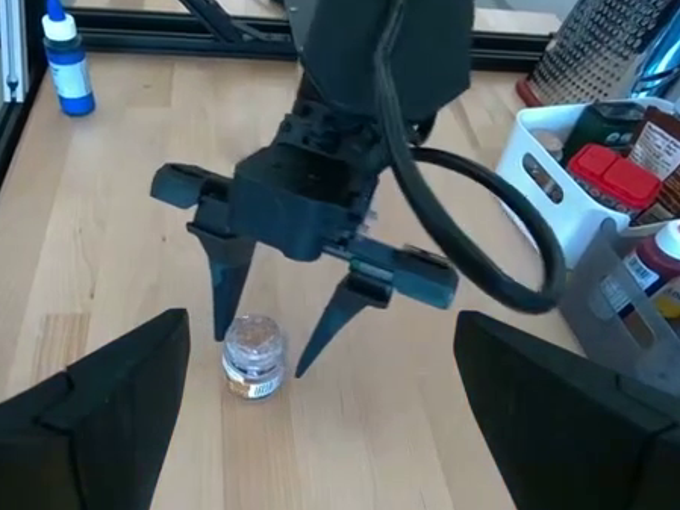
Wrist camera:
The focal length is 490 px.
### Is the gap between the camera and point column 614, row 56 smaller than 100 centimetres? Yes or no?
Yes.

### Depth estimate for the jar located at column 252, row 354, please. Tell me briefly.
29 centimetres, roughly.

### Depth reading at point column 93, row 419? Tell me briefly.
About 6 centimetres.

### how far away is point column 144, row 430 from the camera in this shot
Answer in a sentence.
It's roughly 8 centimetres from the lens.

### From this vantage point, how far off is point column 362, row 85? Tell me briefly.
19 centimetres from the camera.

